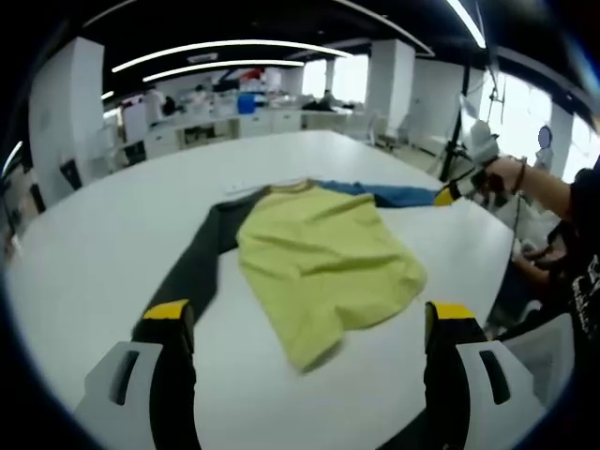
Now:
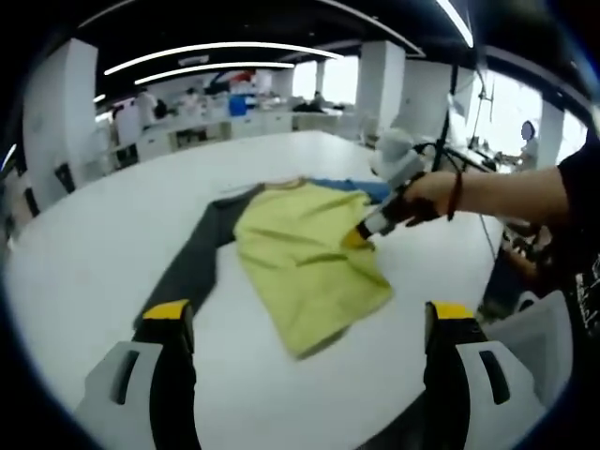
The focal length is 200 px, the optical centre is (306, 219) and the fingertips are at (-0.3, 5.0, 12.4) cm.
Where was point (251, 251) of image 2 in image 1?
[254, 259]
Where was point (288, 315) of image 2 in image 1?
[291, 327]
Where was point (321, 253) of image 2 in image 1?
[327, 261]
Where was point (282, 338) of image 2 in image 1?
[285, 348]
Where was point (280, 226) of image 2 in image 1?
[285, 232]
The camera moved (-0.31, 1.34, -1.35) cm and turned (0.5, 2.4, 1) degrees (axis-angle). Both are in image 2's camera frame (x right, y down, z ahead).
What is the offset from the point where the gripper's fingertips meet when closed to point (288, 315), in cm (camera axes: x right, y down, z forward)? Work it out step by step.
Match in image 1: (291, 327)
Lens distortion: too large to triangulate
Depth ≈ 23.2 cm
Right of the camera ≈ -2.4 cm
Down from the camera ≈ 12.1 cm
From the fingertips = (right, down, depth) − fingertips = (-2.4, 12.1, 23.2) − (-0.3, 5.0, 12.4) = (-2.1, 7.1, 10.8) cm
If I closed now, would that point be between the fingertips? no
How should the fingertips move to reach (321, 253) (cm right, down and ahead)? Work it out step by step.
Match in image 1: (327, 261)
Lens distortion: small
Corrected for the turn = (327, 261) rotated by (-0.5, -2.4, -1) degrees = (319, 262)
Disparity in y = 262 − 253 = 9 px, too small to triangulate
Depth ≈ 31.8 cm
Right of the camera = (x − centre x) × depth ÷ focal length = (321 − 306) × 31.8 ÷ 200 = 2.4 cm
Down from the camera = (y − centre y) × depth ÷ focal length = (253 − 219) × 31.8 ÷ 200 = 5.4 cm
From the fingertips = (right, down, depth) − fingertips = (2.4, 5.4, 31.8) − (-0.3, 5.0, 12.4) = (2.7, 0.4, 19.4) cm
If I closed now, would that point be between the fingertips? no
